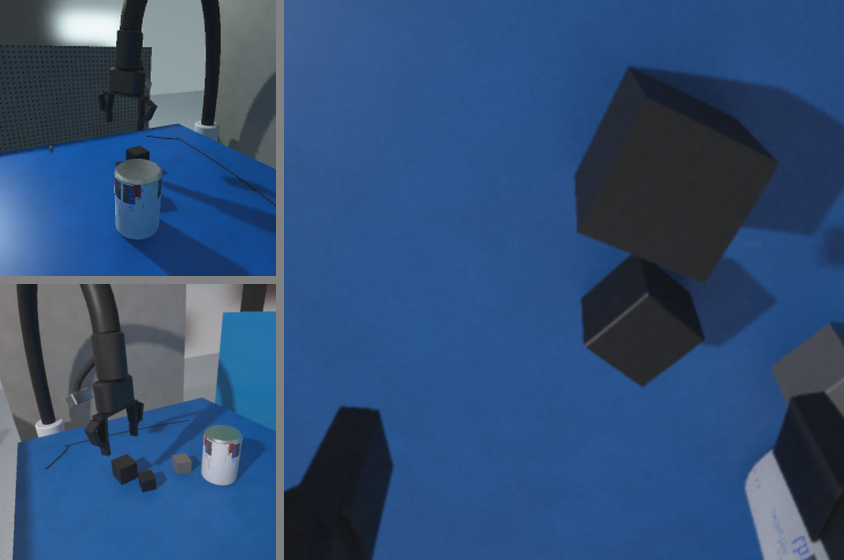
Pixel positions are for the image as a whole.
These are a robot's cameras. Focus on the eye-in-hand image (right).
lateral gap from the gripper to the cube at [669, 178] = right 3 cm
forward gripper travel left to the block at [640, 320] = 8 cm
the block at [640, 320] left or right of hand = right
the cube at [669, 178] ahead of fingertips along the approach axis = 6 cm
